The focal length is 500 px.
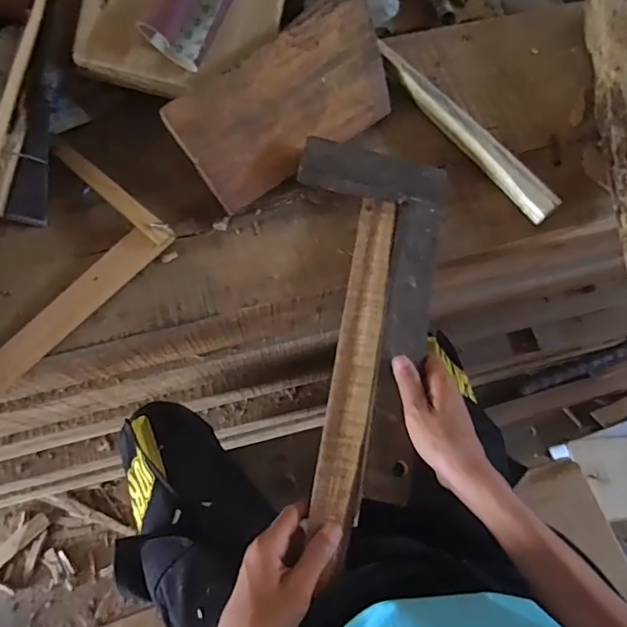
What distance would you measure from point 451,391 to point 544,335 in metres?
0.516

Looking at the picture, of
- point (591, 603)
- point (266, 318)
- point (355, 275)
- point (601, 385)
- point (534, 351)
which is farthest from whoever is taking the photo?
point (601, 385)

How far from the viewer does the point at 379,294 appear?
0.458 m

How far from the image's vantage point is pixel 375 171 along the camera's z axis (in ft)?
1.597

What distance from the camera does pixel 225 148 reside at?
486 millimetres

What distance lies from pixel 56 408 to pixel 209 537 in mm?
262

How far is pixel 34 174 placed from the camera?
0.498 m

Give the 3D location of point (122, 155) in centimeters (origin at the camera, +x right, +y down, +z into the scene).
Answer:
(-20.0, -16.5, 52.2)

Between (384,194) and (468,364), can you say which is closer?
(384,194)

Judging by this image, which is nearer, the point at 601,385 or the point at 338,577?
the point at 338,577

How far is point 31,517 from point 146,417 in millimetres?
602

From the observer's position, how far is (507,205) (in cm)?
51.3

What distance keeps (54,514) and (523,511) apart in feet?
3.118

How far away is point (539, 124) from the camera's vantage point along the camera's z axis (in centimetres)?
55.1

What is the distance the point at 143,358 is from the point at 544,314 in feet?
2.003

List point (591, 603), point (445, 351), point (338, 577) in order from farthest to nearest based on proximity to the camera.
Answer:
point (445, 351)
point (338, 577)
point (591, 603)

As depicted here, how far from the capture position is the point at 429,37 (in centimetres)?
61.2

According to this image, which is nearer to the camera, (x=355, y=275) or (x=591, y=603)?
(x=591, y=603)

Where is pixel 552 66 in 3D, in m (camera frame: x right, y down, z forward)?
(0.279, -0.289, 0.589)

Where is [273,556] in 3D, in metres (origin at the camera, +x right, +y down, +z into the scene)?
(-0.029, 0.177, 0.363)

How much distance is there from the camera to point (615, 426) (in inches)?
39.38

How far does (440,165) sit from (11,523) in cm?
102.3

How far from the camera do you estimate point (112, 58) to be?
0.488 meters
